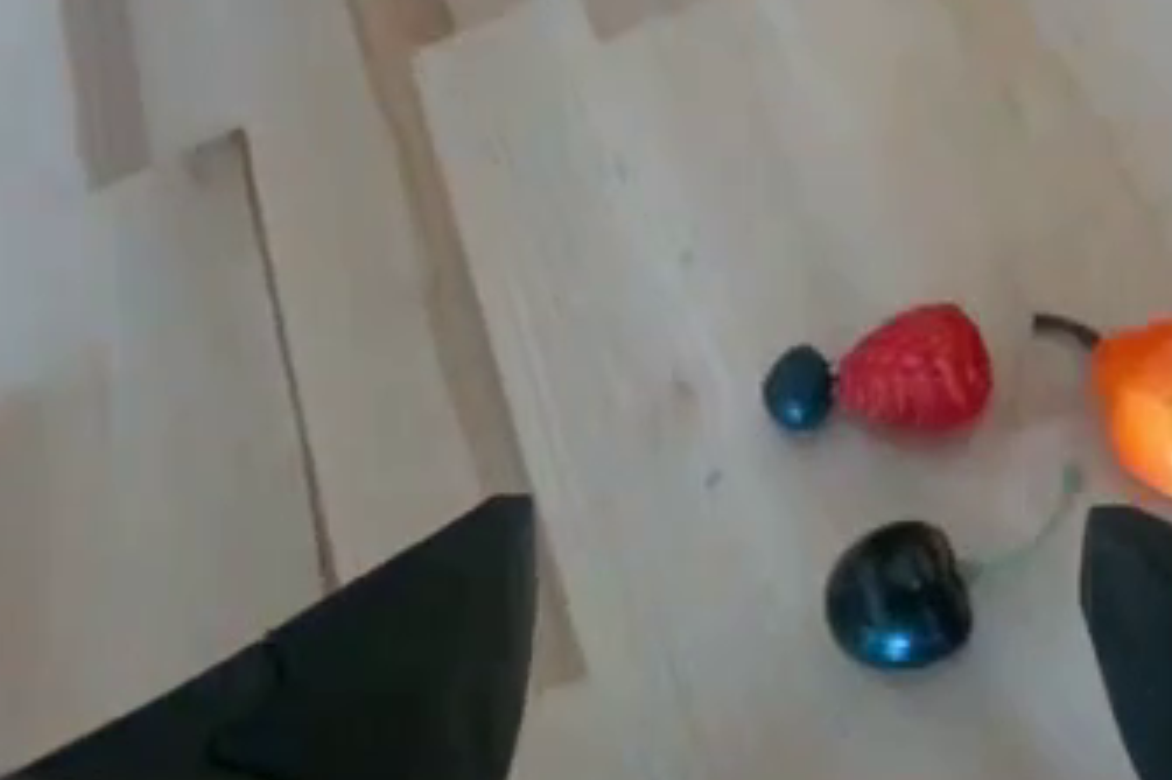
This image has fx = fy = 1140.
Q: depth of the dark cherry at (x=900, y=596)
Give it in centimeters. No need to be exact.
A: That's 19 cm.
